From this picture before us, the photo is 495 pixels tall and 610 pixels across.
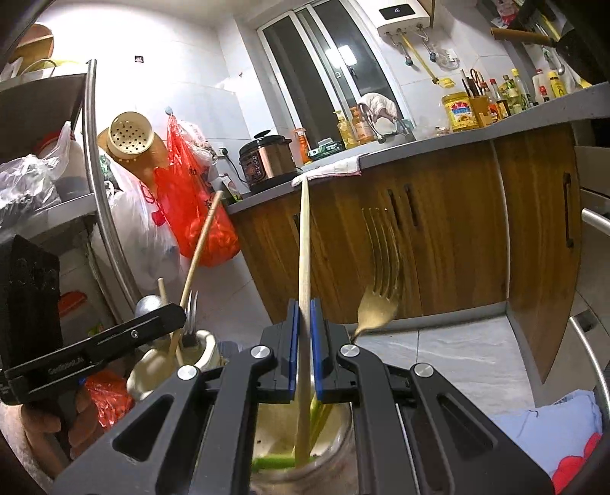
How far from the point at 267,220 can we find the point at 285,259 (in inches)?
7.79

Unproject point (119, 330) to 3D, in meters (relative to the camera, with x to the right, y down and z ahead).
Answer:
(-0.111, 0.049, 0.105)

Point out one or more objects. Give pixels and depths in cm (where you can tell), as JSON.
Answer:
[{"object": "metal rack", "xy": [95, 171]}, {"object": "gold fork", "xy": [381, 274]}, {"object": "jar", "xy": [336, 449]}, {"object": "red bag", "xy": [195, 213], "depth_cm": 82.4}]

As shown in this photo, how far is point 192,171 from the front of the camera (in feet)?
2.605

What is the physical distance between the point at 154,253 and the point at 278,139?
2.603 feet

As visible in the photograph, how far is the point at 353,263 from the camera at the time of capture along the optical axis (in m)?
0.941

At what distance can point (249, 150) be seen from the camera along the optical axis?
106.3 cm

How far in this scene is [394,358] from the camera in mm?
849

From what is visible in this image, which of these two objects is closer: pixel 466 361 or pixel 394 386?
pixel 394 386

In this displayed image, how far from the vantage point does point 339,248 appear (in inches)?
37.16

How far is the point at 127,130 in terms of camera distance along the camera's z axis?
65.3 cm

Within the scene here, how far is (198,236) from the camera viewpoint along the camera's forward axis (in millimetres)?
828

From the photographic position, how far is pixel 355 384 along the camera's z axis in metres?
0.067

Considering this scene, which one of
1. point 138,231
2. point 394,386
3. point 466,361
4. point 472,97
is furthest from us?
point 472,97

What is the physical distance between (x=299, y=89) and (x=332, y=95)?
261mm

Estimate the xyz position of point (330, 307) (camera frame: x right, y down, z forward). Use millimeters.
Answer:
(132, 267, 1072)

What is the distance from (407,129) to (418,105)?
218 mm

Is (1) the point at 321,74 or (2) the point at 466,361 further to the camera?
(1) the point at 321,74
